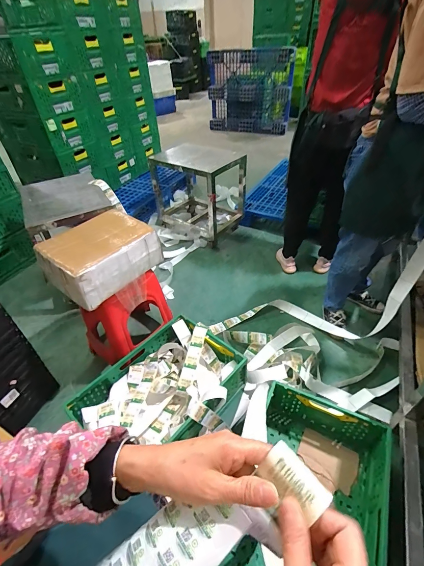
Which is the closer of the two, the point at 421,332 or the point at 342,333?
the point at 421,332

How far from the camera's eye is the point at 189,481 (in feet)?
0.813

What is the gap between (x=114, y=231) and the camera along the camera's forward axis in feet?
3.547

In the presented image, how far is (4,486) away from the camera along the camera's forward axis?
282mm

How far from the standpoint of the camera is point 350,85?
45.73 inches

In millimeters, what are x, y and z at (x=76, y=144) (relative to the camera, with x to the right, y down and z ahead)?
(-993, -1015, 2095)

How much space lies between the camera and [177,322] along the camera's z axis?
4.334ft

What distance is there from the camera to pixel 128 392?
3.708ft

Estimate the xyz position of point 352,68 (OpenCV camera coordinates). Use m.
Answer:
(0.554, -0.843, 1.124)

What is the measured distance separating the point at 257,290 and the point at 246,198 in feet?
2.781

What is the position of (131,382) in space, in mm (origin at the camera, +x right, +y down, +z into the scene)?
(-324, 400, 1152)

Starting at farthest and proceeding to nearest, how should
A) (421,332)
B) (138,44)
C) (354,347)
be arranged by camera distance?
(138,44)
(354,347)
(421,332)

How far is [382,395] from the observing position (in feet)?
3.888

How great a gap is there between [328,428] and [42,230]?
4.947 ft

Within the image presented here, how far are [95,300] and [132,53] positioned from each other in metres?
2.277

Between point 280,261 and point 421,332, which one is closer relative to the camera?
point 421,332

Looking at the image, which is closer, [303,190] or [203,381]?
[203,381]

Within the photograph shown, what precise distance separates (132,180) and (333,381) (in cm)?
225.9

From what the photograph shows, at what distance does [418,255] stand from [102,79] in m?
2.325

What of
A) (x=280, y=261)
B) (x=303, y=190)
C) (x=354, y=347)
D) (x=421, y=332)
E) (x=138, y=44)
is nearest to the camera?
(x=421, y=332)

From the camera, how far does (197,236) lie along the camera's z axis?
7.015 feet

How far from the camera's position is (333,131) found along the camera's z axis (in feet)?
4.134

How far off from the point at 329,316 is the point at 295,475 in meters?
1.330
